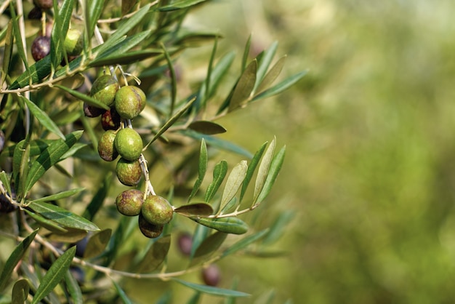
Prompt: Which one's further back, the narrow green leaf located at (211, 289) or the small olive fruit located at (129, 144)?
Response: The more distant is the narrow green leaf.

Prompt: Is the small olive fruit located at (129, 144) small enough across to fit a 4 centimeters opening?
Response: Yes

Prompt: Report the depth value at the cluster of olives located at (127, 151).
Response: 45.4 centimeters.

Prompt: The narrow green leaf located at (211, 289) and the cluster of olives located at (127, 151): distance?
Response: It comes to 15.5 centimeters.

